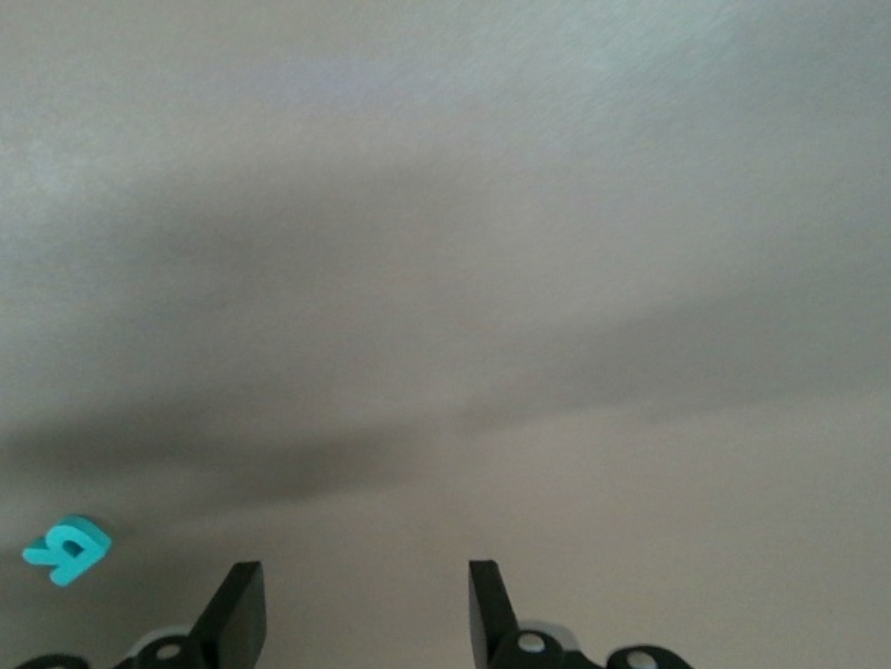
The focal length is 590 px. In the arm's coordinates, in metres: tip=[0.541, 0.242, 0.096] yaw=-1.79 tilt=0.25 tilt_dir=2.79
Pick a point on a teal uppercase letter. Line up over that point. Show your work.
Teal uppercase letter: pixel (75, 544)
Spot straight below the gripper: (384, 425)
Error right in the image ≈ -0.148 m
Error up in the image ≈ -0.061 m
Image right, in the arm's axes = (cos(yaw), sin(yaw)) = (cos(-1.79), sin(-1.79)) = (-0.217, -0.976)
Image up, in the arm's axes = (-sin(yaw), cos(yaw)) = (0.976, -0.217)
Move = error right × image right + error up × image up = -0.148 × (-0.217, -0.976) + (-0.061) × (0.976, -0.217) = (-0.027, 0.158) m
Target = tip + move = (0.541, 0.242) + (-0.027, 0.158) = (0.514, 0.400) m
Distance to move = √((-0.027)² + 0.158²) = 0.160 m
Lined up to begin with (within 0.02 m)? 0.160 ≥ 0.02, so no
